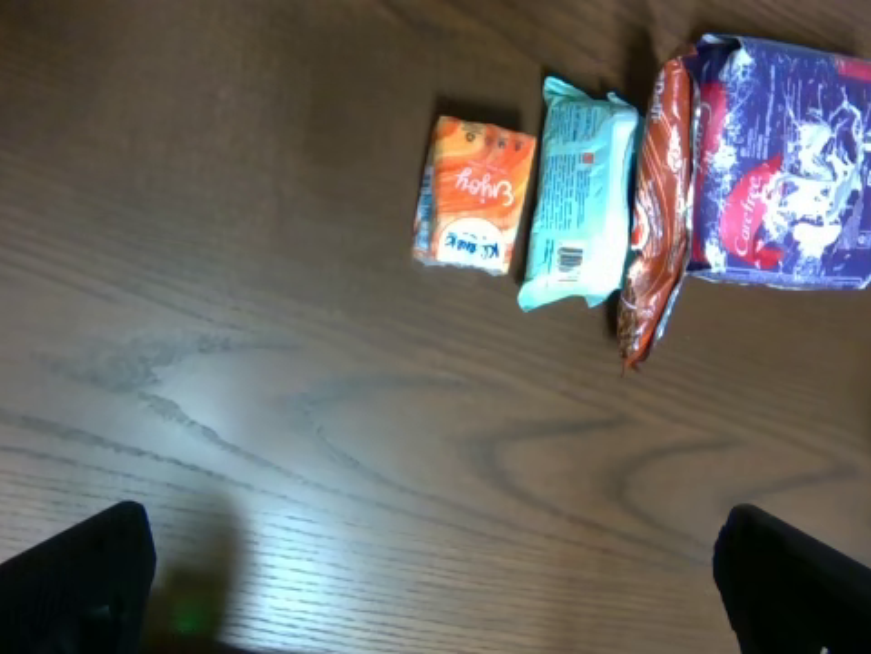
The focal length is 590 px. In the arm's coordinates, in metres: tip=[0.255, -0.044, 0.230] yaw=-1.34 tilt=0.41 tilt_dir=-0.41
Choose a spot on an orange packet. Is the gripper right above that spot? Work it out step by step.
Orange packet: at (478, 166)
Going straight down, the gripper lands at: (321, 330)
Offset right in the picture ≈ 0.077 m
Offset up in the picture ≈ 0.089 m
Picture right, in the arm's axes = (cos(yaw), sin(yaw)) = (cos(-1.34), sin(-1.34)) = (0.229, -0.973)
Picture up, in the arm's axes = (-sin(yaw), cos(yaw)) = (0.973, 0.229)
Move = offset right × picture right + offset up × picture up = 0.077 × (0.229, -0.973) + 0.089 × (0.973, 0.229) = (0.104, -0.055) m
New position = tip + move = (0.255, -0.044) + (0.104, -0.055) = (0.359, -0.099) m
Length of the move = √(0.104² + (-0.055)²) = 0.118 m
Lined up (within 0.02 m)? 0.118 ≥ 0.02, so no
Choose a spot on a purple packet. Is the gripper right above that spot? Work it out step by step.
Purple packet: at (801, 106)
Going straight down, the gripper lands at: (321, 330)
Offset right in the picture ≈ 0.246 m
Offset up in the picture ≈ 0.124 m
Picture right, in the arm's axes = (cos(yaw), sin(yaw)) = (cos(-1.34), sin(-1.34)) = (0.229, -0.973)
Picture up, in the arm's axes = (-sin(yaw), cos(yaw)) = (0.973, 0.229)
Move = offset right × picture right + offset up × picture up = 0.246 × (0.229, -0.973) + 0.124 × (0.973, 0.229) = (0.177, -0.211) m
New position = tip + move = (0.255, -0.044) + (0.177, -0.211) = (0.432, -0.255) m
Length of the move = √(0.177² + (-0.211)²) = 0.275 m
Lined up (within 0.02 m)? 0.275 ≥ 0.02, so no
